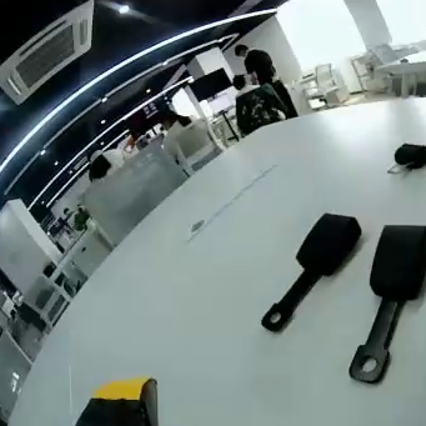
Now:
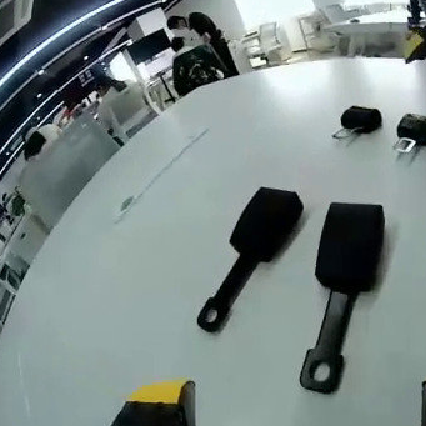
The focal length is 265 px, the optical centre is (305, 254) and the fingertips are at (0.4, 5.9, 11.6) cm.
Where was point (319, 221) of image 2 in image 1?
[374, 241]
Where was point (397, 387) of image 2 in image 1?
out of view
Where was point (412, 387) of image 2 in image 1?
out of view
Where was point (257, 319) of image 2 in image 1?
[318, 321]
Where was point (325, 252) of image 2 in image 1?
[378, 267]
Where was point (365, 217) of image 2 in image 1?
[413, 237]
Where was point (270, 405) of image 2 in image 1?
[320, 394]
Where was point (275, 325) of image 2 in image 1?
[332, 326]
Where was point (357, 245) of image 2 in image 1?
[406, 260]
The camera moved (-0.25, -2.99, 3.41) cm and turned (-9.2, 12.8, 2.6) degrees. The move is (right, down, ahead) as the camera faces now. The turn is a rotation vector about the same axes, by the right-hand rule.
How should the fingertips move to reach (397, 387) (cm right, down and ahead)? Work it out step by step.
Match in image 1: out of view, so can't triangulate
Depth ≈ 15.7 cm
Right of the camera ≈ 6.3 cm
Down from the camera ≈ 9.1 cm
From the fingertips = (right, down, depth) - fingertips = (6.3, 9.1, 15.7) - (0.4, 5.9, 11.6) = (5.9, 3.2, 4.1) cm
Would closing now pinch that exact spot? no
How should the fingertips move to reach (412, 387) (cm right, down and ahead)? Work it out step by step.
Match in image 1: out of view, so can't triangulate
Depth ≈ 15.4 cm
Right of the camera ≈ 7.3 cm
Down from the camera ≈ 9.1 cm
From the fingertips = (right, down, depth) - fingertips = (7.3, 9.1, 15.4) - (0.4, 5.9, 11.6) = (6.9, 3.2, 3.8) cm
Would closing now pinch that exact spot? no
